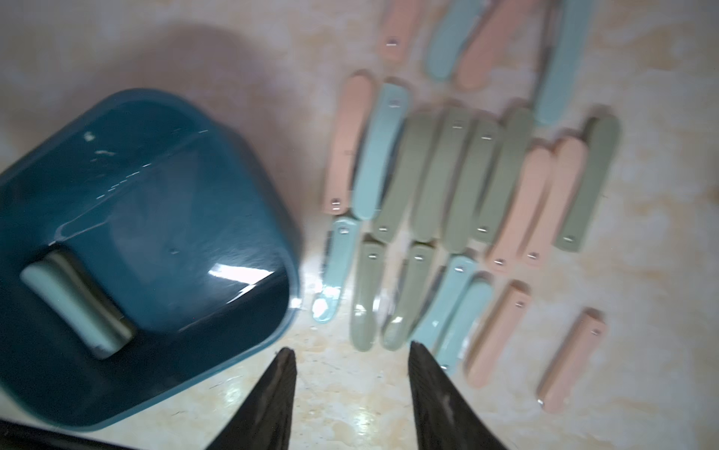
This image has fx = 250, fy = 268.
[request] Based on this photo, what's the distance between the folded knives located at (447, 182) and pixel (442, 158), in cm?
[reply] 1.8
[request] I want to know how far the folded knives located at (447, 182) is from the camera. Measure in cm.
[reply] 20.0
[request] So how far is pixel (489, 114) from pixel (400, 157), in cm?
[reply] 7.3
